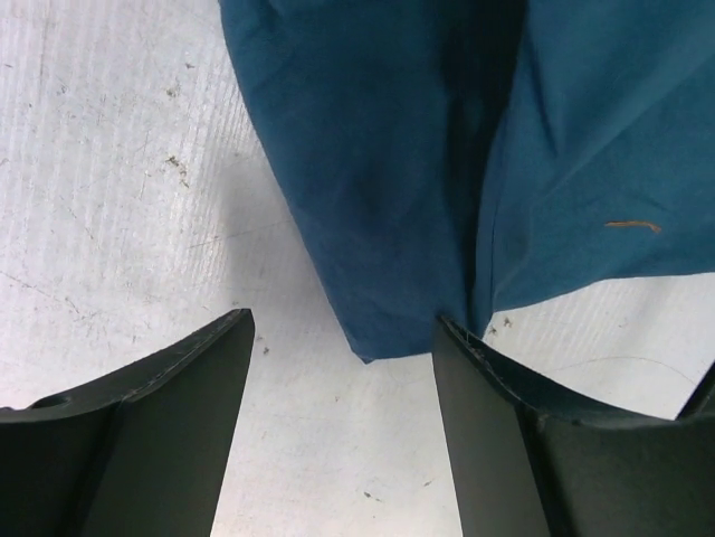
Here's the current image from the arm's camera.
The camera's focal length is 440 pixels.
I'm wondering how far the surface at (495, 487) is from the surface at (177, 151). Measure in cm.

14.7 centimetres

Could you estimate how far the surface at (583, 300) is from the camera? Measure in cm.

19.7 centimetres

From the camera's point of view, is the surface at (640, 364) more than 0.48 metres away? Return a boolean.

false

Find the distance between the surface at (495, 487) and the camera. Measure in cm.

8.2 centimetres

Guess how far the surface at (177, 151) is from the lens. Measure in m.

0.160 metres

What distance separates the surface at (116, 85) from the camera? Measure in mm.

150 millimetres

